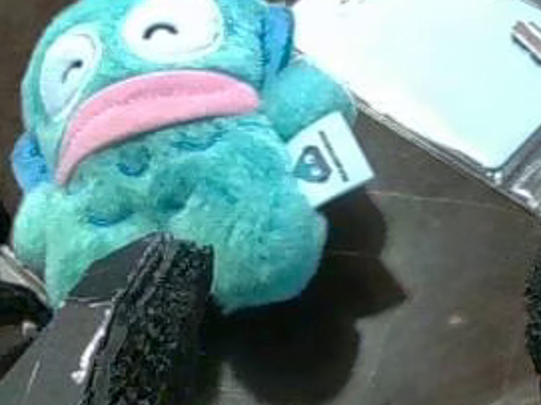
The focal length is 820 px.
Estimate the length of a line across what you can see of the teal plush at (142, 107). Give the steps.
True span ≈ 8.4 cm
Endpoints: (20, 105), (349, 113)
Apparent span = √((349 - 20)² + (113 - 105)²) = 329 px
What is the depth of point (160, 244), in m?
0.103
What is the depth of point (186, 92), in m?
0.179
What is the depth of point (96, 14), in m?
0.198
